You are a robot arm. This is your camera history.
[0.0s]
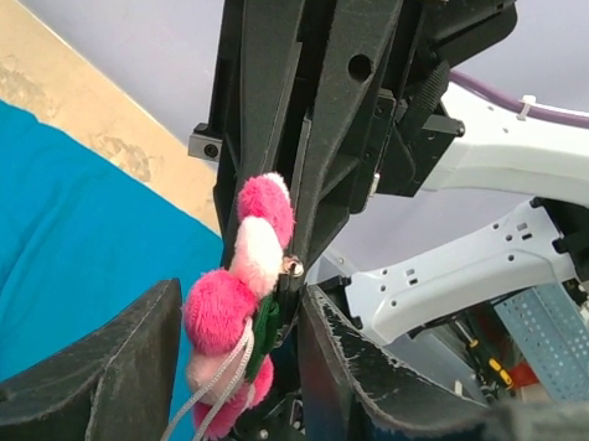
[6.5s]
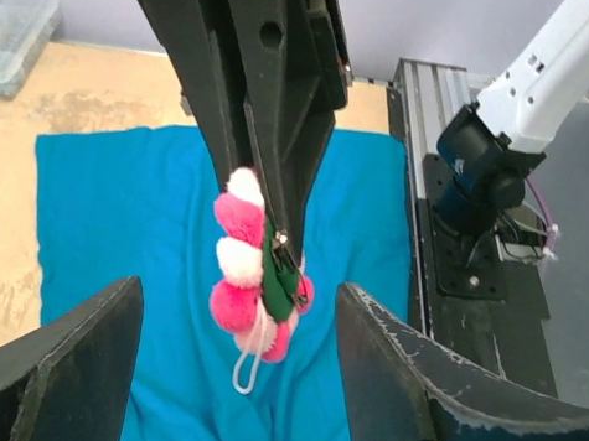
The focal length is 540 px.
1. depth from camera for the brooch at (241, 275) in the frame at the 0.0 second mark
12 cm, roughly.
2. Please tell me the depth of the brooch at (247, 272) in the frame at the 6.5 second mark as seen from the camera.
I'd say 17 cm.
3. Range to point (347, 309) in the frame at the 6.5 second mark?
It's 13 cm away.
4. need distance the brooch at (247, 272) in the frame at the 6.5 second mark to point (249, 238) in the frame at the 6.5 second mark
Looks like 1 cm.
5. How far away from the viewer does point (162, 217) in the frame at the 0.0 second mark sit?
63 cm.
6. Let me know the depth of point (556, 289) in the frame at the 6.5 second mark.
58 cm, roughly.
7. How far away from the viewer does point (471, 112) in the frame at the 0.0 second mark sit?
Close to 34 cm.
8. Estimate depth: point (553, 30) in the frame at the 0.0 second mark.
That's 63 cm.
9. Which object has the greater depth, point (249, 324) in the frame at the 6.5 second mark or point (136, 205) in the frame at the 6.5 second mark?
That's point (136, 205) in the frame at the 6.5 second mark.
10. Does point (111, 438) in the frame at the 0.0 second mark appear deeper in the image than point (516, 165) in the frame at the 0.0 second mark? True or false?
false
